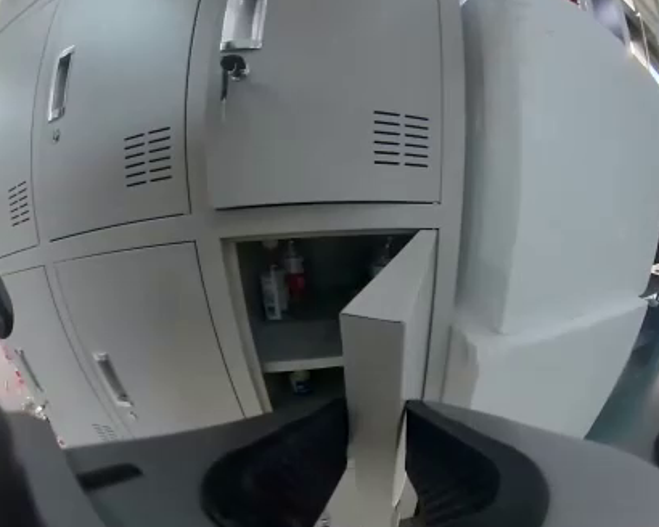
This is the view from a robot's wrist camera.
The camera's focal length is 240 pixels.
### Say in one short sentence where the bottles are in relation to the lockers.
The bottles are inside the open lower locker.

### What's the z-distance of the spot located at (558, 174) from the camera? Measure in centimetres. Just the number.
21

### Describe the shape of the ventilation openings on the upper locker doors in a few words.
Thin horizontal slots

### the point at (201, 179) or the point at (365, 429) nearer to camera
point at (365, 429)

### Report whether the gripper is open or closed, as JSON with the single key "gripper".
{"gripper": "open"}

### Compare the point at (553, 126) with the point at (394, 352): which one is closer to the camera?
point at (394, 352)

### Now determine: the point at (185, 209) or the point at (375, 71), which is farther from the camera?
point at (185, 209)

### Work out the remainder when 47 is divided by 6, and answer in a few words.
The remainder is 5

